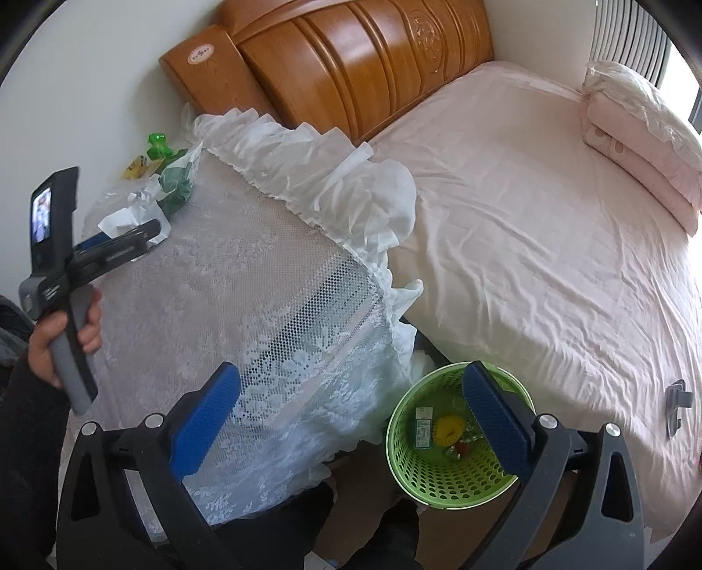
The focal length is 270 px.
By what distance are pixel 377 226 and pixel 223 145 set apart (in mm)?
285

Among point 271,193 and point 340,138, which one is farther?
point 271,193

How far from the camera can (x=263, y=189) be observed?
10.36 inches

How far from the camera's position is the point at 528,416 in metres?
0.07

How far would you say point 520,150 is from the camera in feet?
2.01

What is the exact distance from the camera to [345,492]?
79.5 cm

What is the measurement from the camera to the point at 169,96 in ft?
1.28

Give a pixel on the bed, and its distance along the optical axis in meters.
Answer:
(548,219), 0.515 meters

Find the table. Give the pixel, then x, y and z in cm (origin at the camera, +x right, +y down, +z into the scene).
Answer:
[246,280], at (-9.0, -0.6, 22.2)

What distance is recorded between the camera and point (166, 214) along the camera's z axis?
28.0 cm

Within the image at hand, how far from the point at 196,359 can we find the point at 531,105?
124.7cm

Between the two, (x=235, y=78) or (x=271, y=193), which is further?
(x=235, y=78)

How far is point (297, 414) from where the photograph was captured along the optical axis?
23.6 cm

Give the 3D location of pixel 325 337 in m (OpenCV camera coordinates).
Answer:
(-0.020, 0.039, 0.213)

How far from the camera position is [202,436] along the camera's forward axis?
0.07 m

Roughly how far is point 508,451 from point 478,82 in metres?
1.26

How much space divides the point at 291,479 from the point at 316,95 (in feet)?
2.86

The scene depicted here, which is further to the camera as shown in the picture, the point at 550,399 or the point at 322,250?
the point at 550,399

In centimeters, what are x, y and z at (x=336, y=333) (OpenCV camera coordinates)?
(-1.1, 3.7, 21.6)

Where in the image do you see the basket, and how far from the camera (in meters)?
[456,443], 0.544 meters
